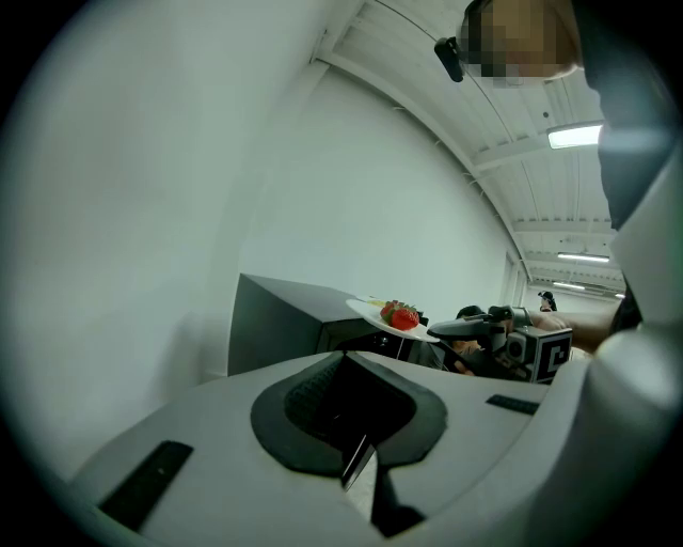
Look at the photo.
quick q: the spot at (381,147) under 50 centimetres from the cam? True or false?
false
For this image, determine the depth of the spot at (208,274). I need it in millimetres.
661 millimetres
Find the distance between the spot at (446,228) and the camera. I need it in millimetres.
1394 millimetres
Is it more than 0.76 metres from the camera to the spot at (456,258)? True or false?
true
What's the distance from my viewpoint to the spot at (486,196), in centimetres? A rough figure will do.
176 centimetres
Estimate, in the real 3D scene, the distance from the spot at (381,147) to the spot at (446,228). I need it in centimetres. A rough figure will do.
96 centimetres
